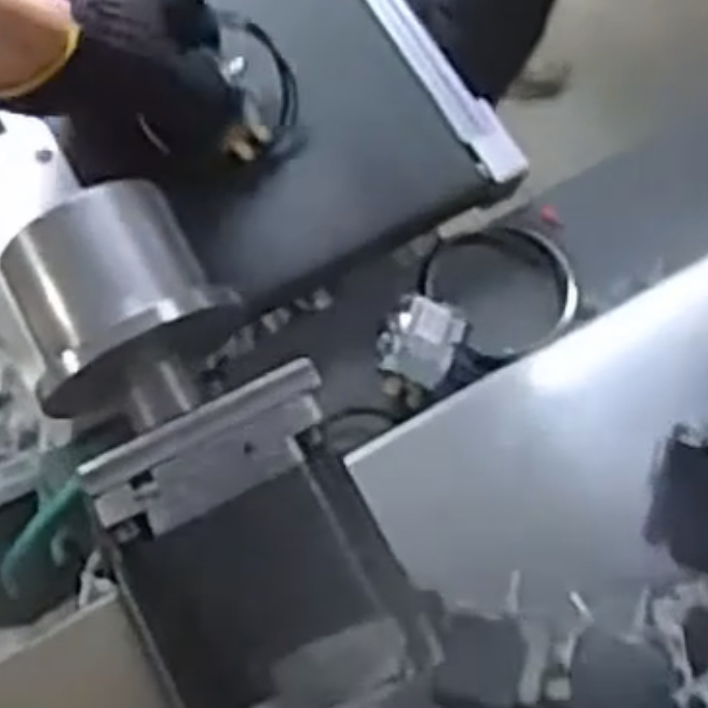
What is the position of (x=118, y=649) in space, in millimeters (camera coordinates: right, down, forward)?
(-103, 128, 566)

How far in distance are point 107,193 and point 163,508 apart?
0.12 metres

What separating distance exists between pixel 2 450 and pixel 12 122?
0.40 meters

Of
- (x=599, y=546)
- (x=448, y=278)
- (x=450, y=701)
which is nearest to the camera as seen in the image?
(x=450, y=701)

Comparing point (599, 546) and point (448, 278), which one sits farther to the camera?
point (448, 278)

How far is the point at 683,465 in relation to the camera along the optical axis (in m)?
0.44

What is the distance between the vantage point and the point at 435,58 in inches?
29.39

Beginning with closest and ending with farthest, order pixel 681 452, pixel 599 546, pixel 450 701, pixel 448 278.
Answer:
1. pixel 681 452
2. pixel 450 701
3. pixel 599 546
4. pixel 448 278

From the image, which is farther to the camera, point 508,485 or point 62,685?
point 508,485

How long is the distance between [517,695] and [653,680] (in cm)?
5.2

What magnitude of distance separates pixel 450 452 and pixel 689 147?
0.33 meters

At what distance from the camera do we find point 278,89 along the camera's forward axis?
70.7cm

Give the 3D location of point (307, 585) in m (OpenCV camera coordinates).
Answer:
(-0.016, 0.076, 0.434)

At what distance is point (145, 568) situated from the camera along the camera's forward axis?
0.43 metres

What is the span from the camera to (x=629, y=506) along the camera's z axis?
26.66 inches

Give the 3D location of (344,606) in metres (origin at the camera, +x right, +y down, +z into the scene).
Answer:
(-0.004, 0.083, 0.434)

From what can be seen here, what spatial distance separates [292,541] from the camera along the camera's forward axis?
43.6 centimetres

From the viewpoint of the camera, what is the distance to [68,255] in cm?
46.8

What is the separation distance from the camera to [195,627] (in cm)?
42.9

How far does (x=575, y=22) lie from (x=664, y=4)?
139mm

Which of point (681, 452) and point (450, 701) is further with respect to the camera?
point (450, 701)

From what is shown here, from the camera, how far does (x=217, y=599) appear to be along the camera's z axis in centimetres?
43.1

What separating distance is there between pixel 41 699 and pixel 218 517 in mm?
182
